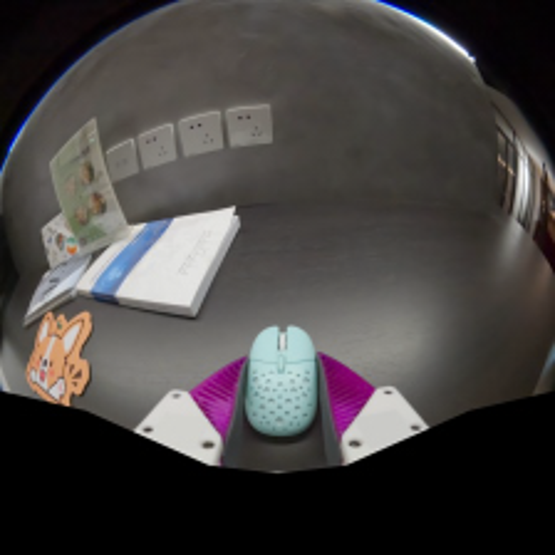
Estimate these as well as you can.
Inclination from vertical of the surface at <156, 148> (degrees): 0°
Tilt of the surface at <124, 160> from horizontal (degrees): 90°
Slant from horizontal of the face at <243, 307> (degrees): 0°
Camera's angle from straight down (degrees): 48°
